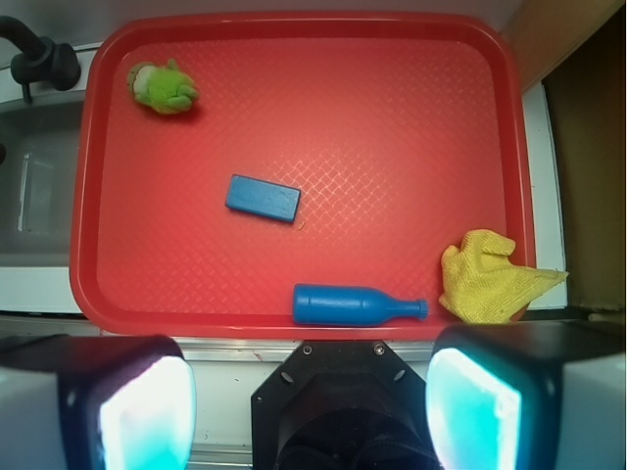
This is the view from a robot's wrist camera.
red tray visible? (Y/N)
Y
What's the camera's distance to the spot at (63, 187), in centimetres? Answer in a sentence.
I'd estimate 35.4 cm.
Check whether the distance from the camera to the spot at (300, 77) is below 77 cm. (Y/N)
Y
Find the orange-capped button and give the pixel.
I can't see the orange-capped button here.
